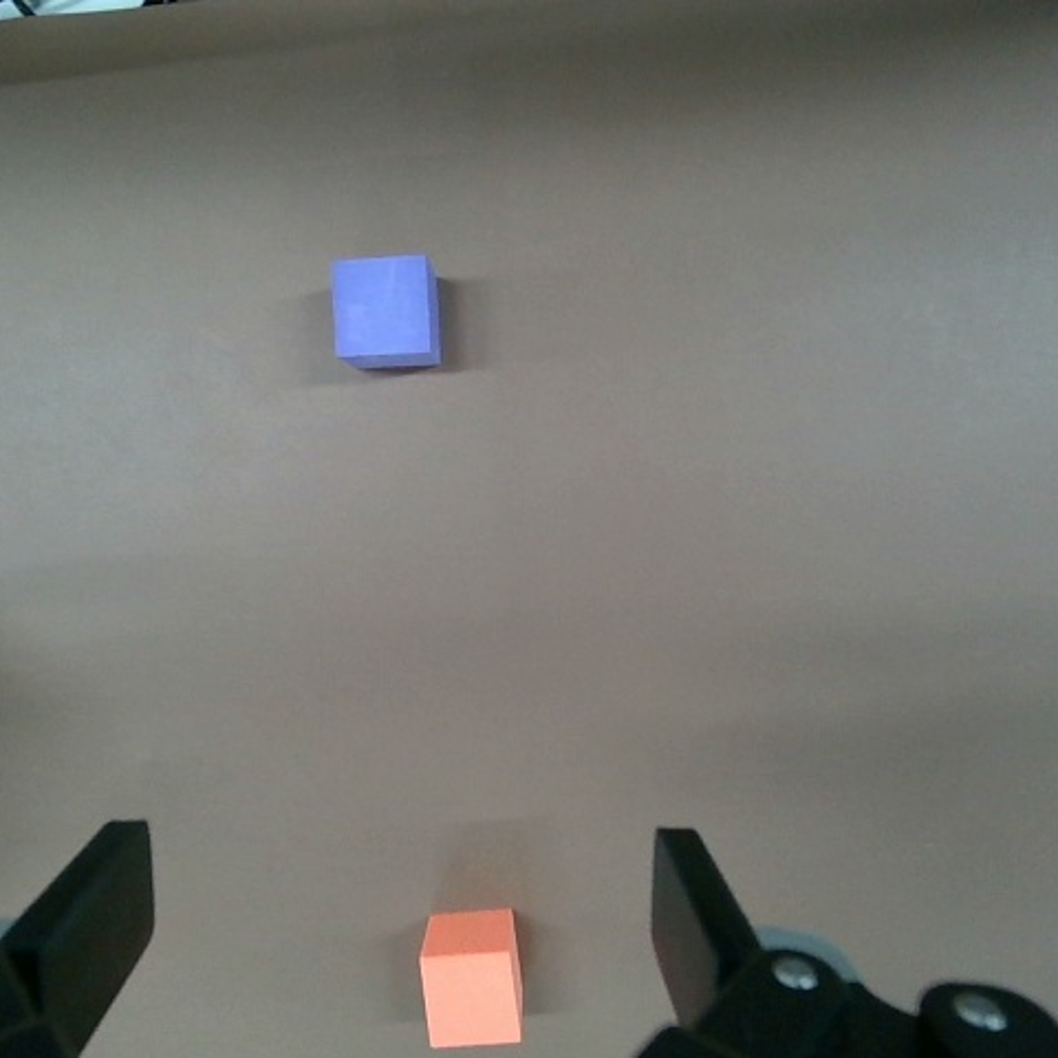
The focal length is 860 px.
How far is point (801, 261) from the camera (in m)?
0.564
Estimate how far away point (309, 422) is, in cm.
59.5
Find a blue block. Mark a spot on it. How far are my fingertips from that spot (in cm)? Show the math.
Where the fingertips would meet: pixel (410, 843), depth ≈ 16.4 cm
Blue block: pixel (384, 296), depth ≈ 52.7 cm
Ahead = object depth - fingertip depth = 52.7 - 16.4 = 36.3 cm
Right of the fingertips ≈ -4.0 cm
Down from the fingertips ≈ -20.6 cm
Straight-line distance = sqrt(ahead^2 + right^2 + down^2) = sqrt(36.3^2 + (-4.0)^2 + (-20.6)^2) = 41.9 cm
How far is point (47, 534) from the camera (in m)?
0.614
